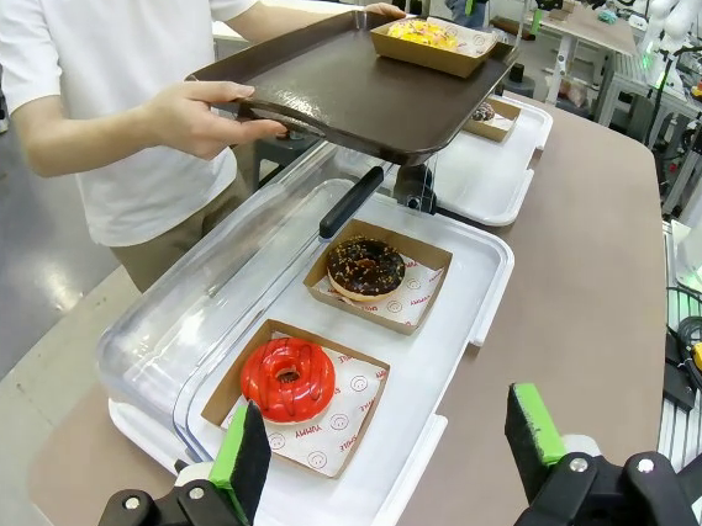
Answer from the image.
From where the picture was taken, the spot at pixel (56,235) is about one hundred seventy-eight centimetres away.
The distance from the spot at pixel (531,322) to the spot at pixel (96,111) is sixty-two centimetres.
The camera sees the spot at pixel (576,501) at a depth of eight centimetres.
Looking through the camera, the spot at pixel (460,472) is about thirty-nine centimetres away.
